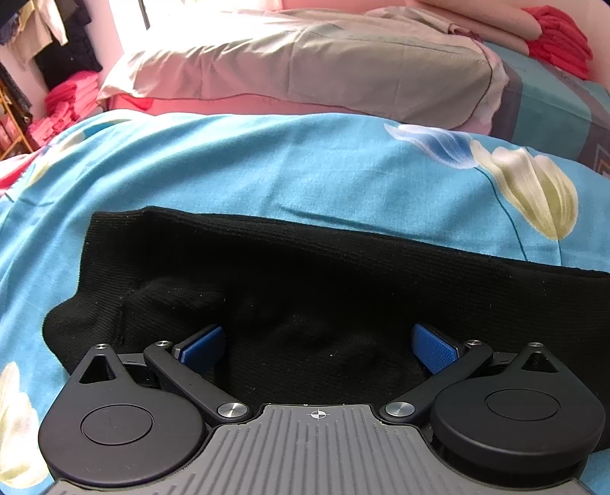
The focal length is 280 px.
Prompt: Camera distance of the grey-beige pillow seen at (305,64)?
Response: 53.1 cm

Prompt: So how far away from us is the blue flowered bedsheet seen at (267,167) in this picture?
Response: 21.4 cm

Prompt: What is the true 3D distance from the blue flowered bedsheet seen at (267,167) to the grey-beige pillow seen at (305,64)?
Response: 48.4 cm

Prompt: Depth of the spot at (519,138) minus depth of the spot at (283,289)?
Response: 38.0 cm

Prompt: Checking: how far is the black knit pants seen at (305,274) from my camera right now?
Response: 15.1 cm

Prompt: Work out how far the spot at (452,133) is from the camera's viewpoint.
Response: 22.8 cm

Prompt: The spot at (482,113) and the spot at (466,369): which one is nearer to the camera?
Response: The spot at (466,369)

